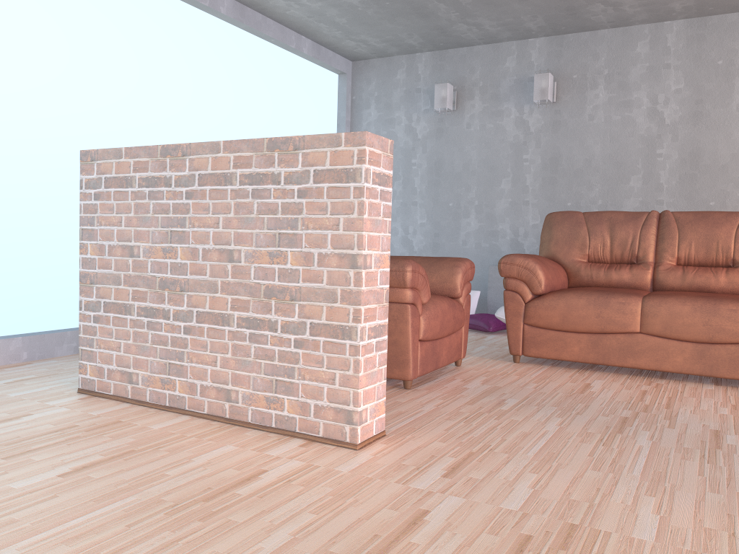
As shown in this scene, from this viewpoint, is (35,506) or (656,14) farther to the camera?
(656,14)

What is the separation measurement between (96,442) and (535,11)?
4272 mm

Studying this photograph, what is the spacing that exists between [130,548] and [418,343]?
183 centimetres

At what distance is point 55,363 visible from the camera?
344 cm

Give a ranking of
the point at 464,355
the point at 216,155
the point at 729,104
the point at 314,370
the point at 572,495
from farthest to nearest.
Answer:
the point at 729,104
the point at 464,355
the point at 216,155
the point at 314,370
the point at 572,495

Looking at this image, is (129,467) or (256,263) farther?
(256,263)

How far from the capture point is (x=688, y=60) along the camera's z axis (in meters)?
4.87

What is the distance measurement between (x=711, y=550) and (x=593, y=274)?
2.82 metres

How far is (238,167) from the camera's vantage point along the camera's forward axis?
7.69 feet

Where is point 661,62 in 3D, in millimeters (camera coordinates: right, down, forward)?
(2265, -1666, 4966)

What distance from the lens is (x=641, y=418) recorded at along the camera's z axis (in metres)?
2.65

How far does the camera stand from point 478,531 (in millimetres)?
1555

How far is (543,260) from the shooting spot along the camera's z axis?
405cm

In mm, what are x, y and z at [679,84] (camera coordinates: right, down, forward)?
(2378, -1476, 4910)

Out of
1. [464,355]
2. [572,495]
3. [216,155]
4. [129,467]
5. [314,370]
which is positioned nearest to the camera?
[572,495]

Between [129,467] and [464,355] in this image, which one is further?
[464,355]

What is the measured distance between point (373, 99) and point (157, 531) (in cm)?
524

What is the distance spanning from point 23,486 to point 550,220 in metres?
3.66

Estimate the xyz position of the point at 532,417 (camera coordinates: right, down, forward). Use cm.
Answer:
(67, 57, 262)

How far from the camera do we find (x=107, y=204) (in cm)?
269

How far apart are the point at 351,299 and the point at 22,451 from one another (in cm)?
115

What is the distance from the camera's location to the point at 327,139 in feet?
7.08

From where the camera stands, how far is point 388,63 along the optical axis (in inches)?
240
